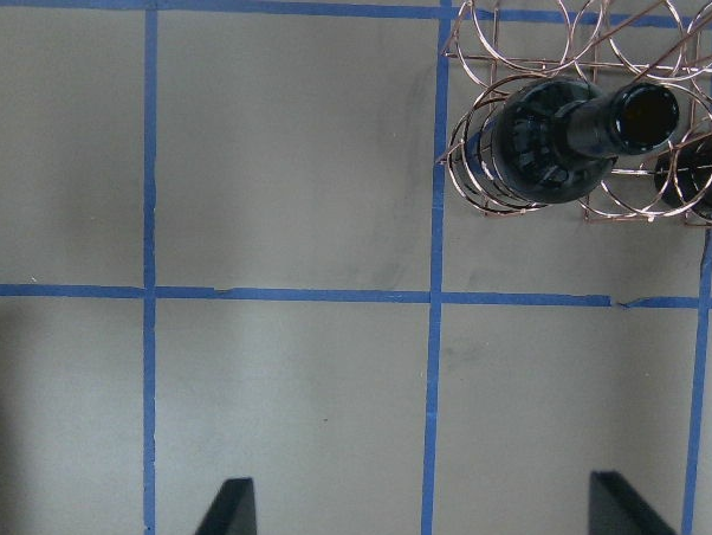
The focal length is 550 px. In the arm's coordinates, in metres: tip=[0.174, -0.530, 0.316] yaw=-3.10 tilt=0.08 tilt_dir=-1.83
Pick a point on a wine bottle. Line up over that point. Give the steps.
Wine bottle: pixel (560, 133)
Spot straight below the gripper: (384, 346)
Offset right in the picture ≈ 0.083 m
Offset up in the picture ≈ 0.132 m
Picture right, in the arm's axes = (cos(yaw), sin(yaw)) = (cos(-3.10), sin(-3.10)) = (-0.999, -0.042)
Picture up, in the arm's axes = (-sin(yaw), cos(yaw)) = (0.042, -0.999)
Move = offset right · picture right + offset up · picture up = 0.083 · (-0.999, -0.042) + 0.132 · (0.042, -0.999) = (-0.077, -0.135) m
Goal = tip + move = (0.174, -0.530) + (-0.077, -0.135) = (0.097, -0.665) m
Length of the move = √((-0.077)² + (-0.135)²) = 0.155 m
Lined up already (within 0.02 m)? 0.155 ≥ 0.02, so no
